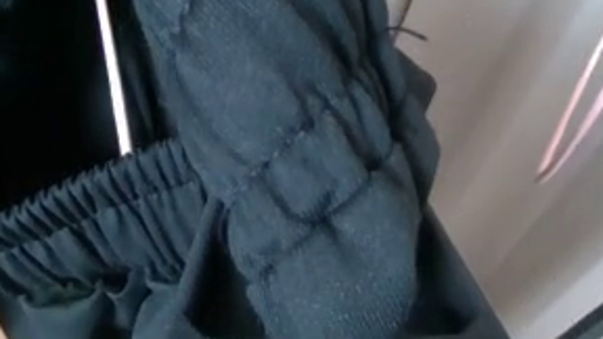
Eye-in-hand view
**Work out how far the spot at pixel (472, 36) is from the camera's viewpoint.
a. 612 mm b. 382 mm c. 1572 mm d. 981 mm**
d. 981 mm

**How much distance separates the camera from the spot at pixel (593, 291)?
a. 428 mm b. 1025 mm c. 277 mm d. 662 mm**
b. 1025 mm

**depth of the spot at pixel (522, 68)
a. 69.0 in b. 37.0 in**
b. 37.0 in

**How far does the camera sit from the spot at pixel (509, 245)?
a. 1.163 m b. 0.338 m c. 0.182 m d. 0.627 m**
a. 1.163 m

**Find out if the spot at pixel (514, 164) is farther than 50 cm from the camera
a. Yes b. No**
a. Yes

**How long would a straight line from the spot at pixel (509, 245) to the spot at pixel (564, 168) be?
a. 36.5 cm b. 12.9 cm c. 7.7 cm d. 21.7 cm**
d. 21.7 cm

